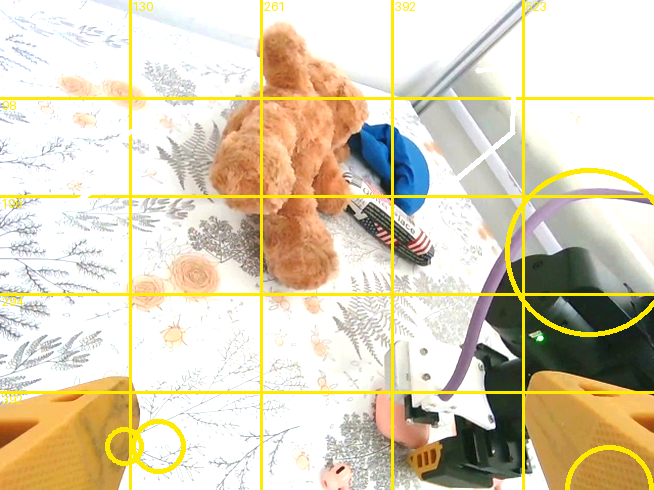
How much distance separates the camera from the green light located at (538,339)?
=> 23.2 cm
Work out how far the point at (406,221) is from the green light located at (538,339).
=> 29.3 cm
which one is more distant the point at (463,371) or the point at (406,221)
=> The point at (406,221)
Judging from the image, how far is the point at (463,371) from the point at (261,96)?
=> 29.2 cm
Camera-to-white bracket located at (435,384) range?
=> 28.3 cm
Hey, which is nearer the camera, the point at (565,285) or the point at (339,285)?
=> The point at (565,285)
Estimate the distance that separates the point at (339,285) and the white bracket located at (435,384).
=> 16.5 cm
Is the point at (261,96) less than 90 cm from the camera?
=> Yes
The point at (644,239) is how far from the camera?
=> 70.6 cm
